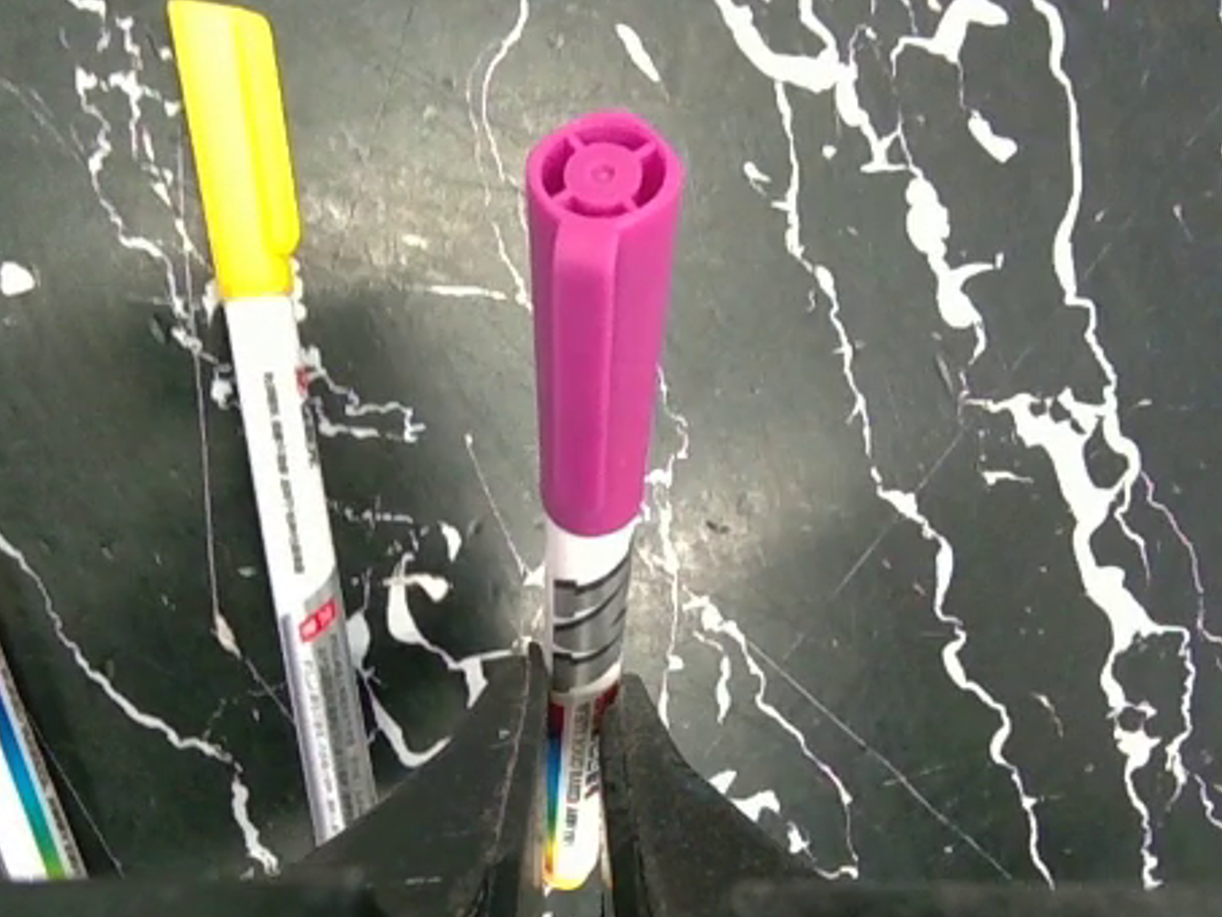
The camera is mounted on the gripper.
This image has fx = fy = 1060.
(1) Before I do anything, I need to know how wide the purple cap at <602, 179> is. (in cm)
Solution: about 1.1 cm
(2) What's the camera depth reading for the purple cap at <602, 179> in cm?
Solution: about 8.3 cm
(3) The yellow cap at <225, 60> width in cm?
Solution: about 1.3 cm
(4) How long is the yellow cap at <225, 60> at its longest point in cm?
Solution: about 3.9 cm
